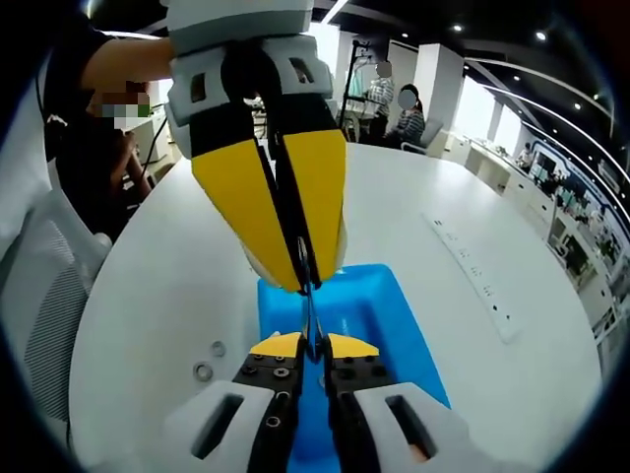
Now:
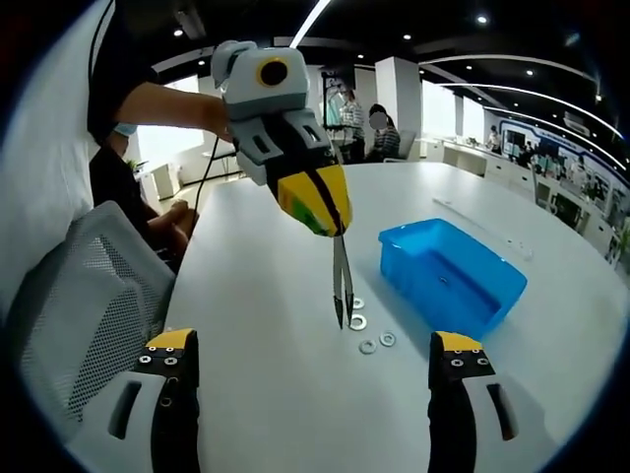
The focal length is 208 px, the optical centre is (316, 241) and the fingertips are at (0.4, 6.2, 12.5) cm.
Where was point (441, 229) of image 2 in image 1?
[383, 278]
